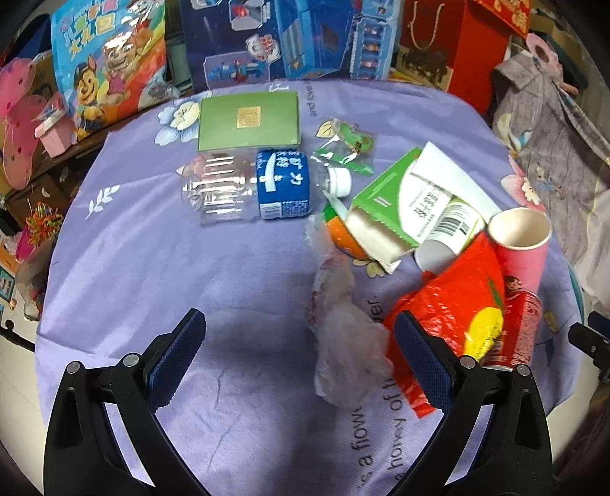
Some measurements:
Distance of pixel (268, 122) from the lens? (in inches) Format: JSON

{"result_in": 7.5}

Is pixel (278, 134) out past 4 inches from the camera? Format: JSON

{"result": true}

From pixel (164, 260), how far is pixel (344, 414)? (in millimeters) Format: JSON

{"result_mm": 216}

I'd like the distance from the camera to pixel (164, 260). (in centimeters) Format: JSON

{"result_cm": 21.1}

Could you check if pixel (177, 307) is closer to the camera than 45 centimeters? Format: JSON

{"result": true}

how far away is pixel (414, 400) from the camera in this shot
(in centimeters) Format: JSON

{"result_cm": 11.2}

